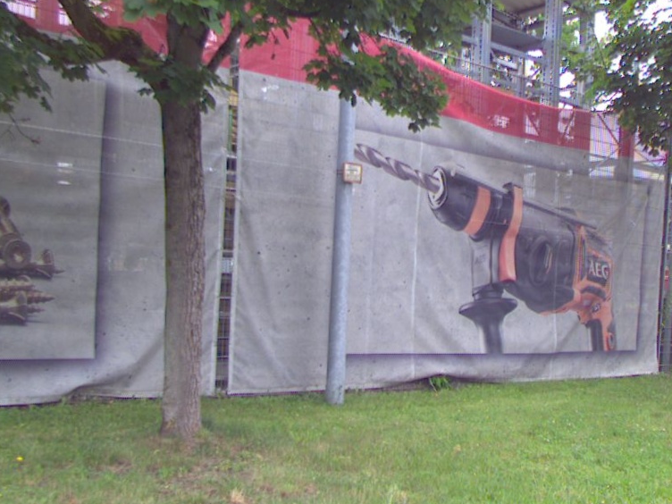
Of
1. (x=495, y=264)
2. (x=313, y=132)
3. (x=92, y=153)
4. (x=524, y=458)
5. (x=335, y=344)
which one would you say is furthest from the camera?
(x=495, y=264)

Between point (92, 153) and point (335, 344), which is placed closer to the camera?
point (92, 153)

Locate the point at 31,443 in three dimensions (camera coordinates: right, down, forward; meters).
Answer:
(-2.16, 1.32, 6.39)

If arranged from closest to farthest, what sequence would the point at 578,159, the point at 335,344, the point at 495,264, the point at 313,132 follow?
the point at 335,344, the point at 313,132, the point at 495,264, the point at 578,159

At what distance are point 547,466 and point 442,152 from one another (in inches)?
207

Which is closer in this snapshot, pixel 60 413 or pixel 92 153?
pixel 60 413

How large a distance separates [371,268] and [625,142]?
5172 mm

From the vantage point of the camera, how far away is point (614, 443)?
780 cm

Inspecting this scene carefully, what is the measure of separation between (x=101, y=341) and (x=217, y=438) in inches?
91.9

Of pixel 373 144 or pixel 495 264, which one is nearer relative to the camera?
pixel 373 144

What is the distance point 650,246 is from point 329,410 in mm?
7254

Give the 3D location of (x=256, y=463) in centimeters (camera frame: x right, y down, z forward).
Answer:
(-55, 143, 620)

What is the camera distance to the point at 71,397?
845 cm

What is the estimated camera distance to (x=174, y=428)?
6670 millimetres

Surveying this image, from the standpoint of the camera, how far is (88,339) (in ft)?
28.1

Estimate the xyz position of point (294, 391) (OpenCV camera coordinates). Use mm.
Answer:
(-447, 1499, 9815)

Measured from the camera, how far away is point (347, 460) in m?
6.51

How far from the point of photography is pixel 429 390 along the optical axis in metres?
11.0

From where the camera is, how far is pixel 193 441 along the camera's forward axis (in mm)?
6600

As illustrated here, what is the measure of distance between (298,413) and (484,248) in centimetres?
417

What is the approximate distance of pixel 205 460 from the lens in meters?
6.20

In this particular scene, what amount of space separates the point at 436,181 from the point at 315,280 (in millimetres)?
2177

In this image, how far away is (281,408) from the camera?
8.84 metres
